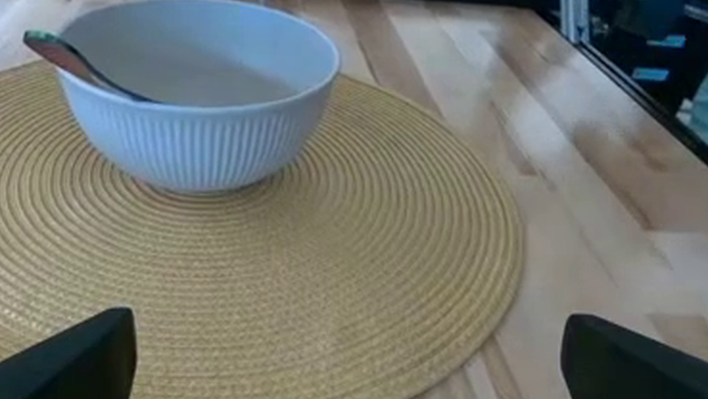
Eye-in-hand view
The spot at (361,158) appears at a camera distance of 42.5cm.
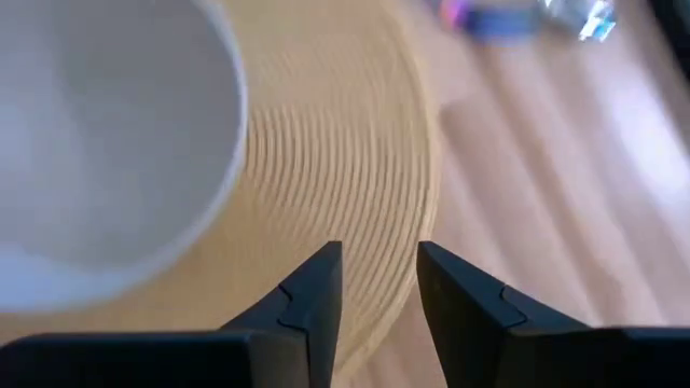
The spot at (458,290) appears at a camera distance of 7.4cm.
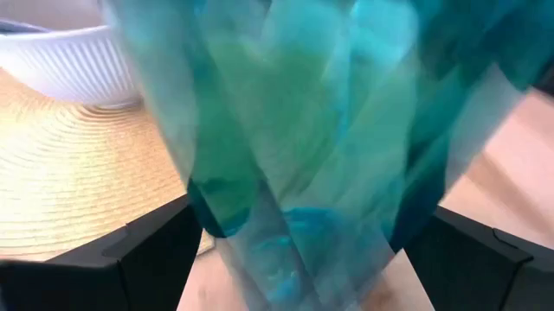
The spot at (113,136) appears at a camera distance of 21.1cm.
